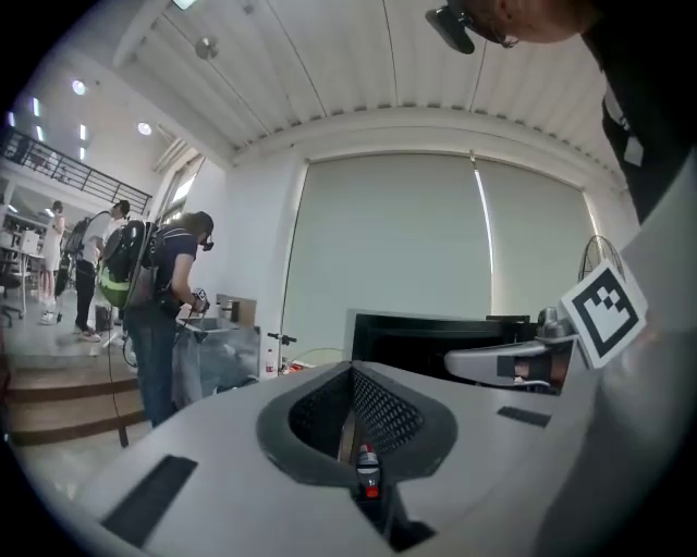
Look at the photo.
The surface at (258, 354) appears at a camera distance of 1.18 m.
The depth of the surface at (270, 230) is 1.33 m.
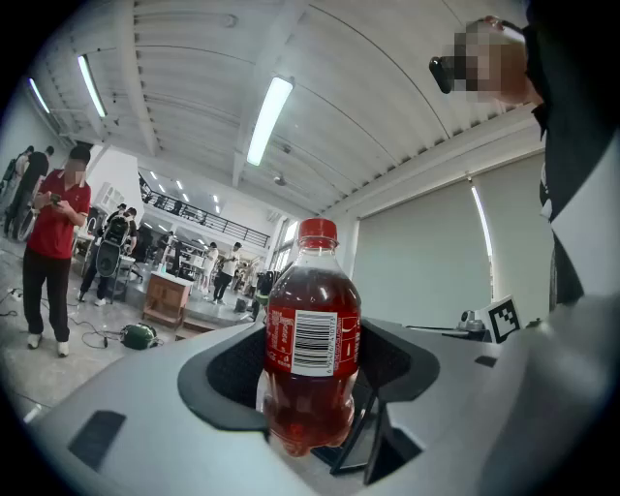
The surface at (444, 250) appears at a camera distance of 1.16 m.
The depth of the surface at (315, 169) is 2.07 m.
